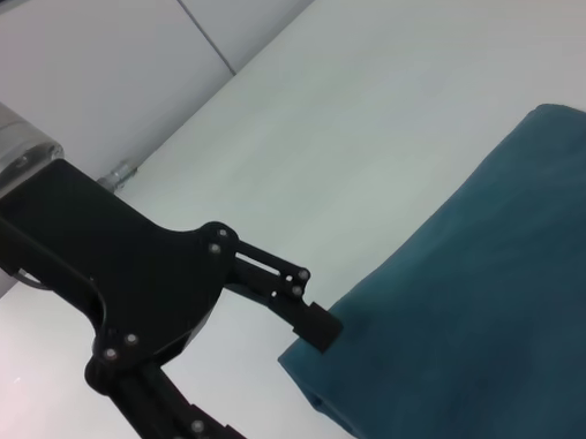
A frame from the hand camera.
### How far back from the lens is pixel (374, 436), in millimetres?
about 379 millimetres

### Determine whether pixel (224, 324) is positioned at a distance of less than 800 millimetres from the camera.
yes

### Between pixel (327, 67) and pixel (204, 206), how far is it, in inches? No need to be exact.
about 7 inches

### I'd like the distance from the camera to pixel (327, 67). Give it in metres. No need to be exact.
about 0.70 metres

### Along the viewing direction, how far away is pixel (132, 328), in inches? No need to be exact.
about 10 inches

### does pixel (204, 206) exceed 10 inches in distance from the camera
yes

